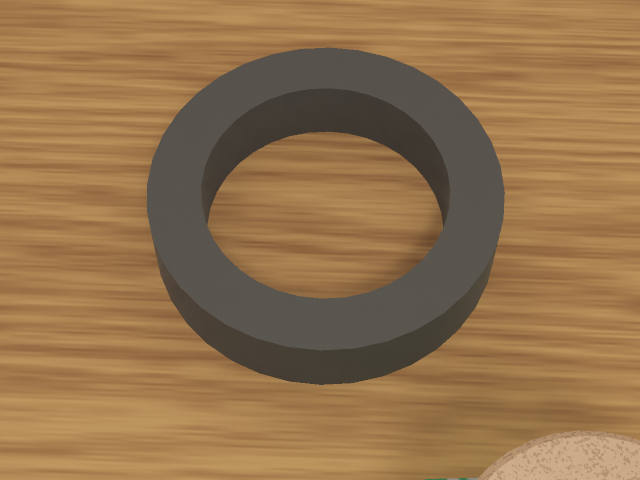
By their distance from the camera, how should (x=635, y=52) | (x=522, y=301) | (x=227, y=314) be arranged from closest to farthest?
1. (x=227, y=314)
2. (x=522, y=301)
3. (x=635, y=52)

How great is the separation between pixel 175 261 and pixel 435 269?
0.251 feet

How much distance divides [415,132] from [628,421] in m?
0.111

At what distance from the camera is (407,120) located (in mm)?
405

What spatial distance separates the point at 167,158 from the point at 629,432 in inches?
6.36

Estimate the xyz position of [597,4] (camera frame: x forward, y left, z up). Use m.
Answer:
(0.456, -0.099, 0.084)

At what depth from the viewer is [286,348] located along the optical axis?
1.188 feet

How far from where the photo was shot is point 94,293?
0.397 metres

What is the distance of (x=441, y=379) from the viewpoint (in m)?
0.382

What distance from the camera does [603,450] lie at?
0.268 m

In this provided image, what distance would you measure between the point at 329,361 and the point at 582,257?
0.093 meters

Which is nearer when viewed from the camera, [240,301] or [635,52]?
[240,301]

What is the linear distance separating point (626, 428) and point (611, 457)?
112mm

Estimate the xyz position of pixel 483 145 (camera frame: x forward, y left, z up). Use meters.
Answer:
(0.396, -0.051, 0.029)

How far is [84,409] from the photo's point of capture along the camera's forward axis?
377mm

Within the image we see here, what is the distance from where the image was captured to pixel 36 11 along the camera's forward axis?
455mm

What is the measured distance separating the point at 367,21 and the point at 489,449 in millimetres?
164

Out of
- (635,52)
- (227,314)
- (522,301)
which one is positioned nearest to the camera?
(227,314)

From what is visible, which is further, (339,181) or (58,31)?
(58,31)

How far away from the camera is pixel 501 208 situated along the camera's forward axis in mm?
384

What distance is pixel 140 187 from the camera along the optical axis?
41.7 centimetres

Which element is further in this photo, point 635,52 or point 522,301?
point 635,52

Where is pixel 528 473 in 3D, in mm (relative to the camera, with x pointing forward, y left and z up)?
(265, -43, -49)
